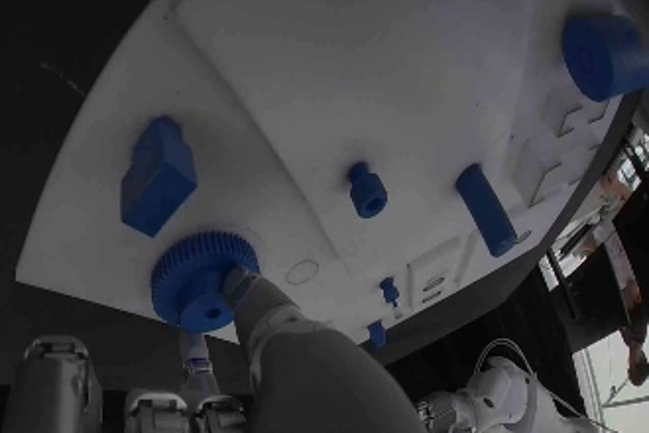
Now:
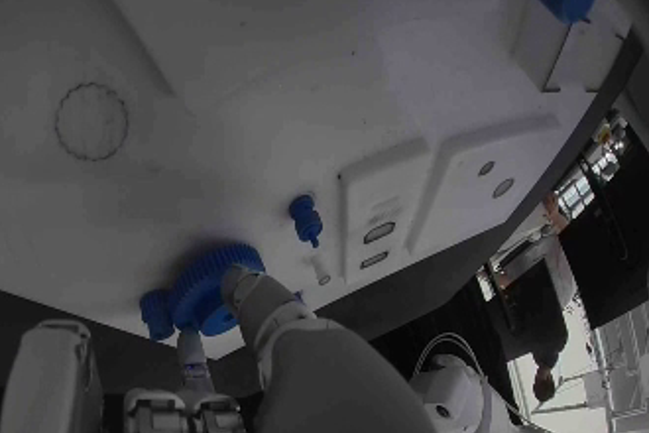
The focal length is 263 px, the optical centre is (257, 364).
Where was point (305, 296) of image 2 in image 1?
[384, 322]
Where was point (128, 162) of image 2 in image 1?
[309, 282]
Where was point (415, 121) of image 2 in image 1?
[451, 231]
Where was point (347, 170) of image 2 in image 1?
[412, 262]
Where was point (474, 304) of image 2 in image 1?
[539, 294]
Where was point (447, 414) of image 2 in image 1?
[491, 405]
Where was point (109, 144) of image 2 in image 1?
[304, 278]
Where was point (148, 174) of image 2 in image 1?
[316, 285]
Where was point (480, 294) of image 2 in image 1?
[544, 284]
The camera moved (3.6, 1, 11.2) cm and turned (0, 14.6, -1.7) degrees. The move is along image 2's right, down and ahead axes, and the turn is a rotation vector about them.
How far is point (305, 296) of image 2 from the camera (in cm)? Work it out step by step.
Match in image 1: (384, 322)
Lens distortion: too large to triangulate
Depth ≈ 23.9 cm
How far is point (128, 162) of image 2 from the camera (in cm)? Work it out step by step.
Match in image 1: (309, 282)
Lens distortion: too large to triangulate
Depth ≈ 7.5 cm
